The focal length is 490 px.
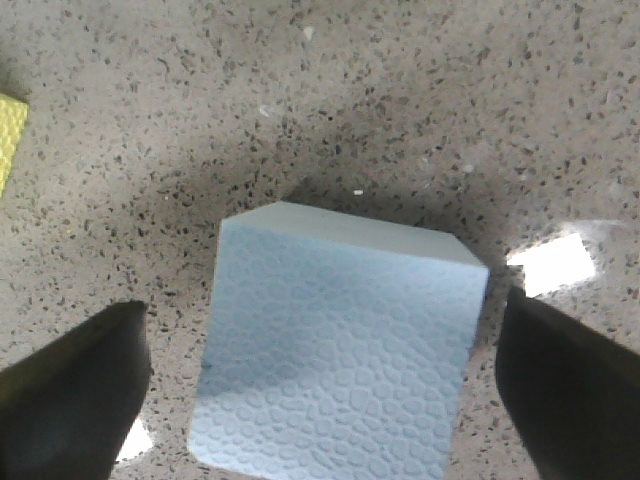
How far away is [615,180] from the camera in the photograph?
0.16 meters

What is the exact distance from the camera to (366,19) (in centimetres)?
16.2

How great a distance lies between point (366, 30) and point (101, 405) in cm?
13.3

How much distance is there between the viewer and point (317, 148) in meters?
0.17

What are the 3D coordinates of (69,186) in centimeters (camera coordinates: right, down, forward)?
(-9.2, -1.1, 18.0)

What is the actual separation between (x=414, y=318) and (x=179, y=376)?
4.31 inches

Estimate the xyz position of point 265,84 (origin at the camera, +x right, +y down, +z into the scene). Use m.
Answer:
(-0.019, -0.046, 0.168)

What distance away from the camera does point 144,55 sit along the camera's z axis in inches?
6.81

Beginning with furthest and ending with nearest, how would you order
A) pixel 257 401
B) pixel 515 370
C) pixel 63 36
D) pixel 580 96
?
pixel 63 36 > pixel 580 96 > pixel 257 401 > pixel 515 370

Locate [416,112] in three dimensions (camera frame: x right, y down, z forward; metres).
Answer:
(0.032, -0.035, 0.162)

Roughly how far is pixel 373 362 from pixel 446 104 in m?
0.09

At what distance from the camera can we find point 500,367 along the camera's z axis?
10.1 cm

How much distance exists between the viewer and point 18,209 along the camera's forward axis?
184mm

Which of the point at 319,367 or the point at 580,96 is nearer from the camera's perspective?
the point at 319,367

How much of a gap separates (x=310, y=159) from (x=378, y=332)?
7.7 cm

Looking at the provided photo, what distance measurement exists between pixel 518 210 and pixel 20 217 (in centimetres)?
17.8

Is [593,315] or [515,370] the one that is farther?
[593,315]

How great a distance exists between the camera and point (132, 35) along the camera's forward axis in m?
0.17

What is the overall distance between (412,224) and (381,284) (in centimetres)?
6.2

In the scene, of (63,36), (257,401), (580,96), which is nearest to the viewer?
(257,401)

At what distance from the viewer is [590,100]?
155 mm

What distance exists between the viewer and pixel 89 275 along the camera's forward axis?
0.598 feet

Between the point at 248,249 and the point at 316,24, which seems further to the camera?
the point at 316,24
